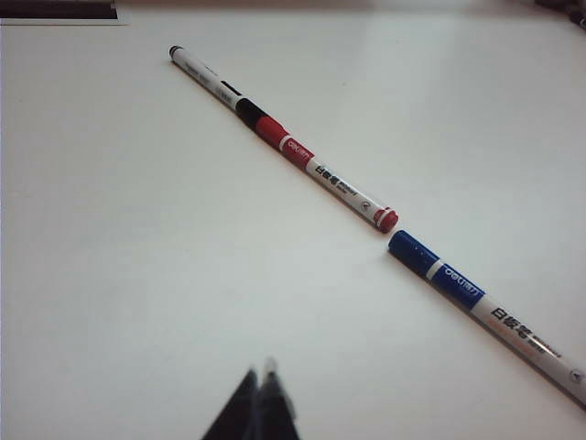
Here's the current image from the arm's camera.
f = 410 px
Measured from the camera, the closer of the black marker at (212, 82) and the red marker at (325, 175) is the red marker.
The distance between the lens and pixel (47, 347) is 20.1 cm.
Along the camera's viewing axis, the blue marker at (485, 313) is 24.2 cm out.
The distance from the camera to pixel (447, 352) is 23.0 cm.
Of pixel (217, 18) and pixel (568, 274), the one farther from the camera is pixel (217, 18).
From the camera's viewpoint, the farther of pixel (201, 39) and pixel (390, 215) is pixel (201, 39).
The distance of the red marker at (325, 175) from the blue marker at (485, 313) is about 14.2 cm.
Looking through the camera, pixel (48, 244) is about 24.4 cm away.
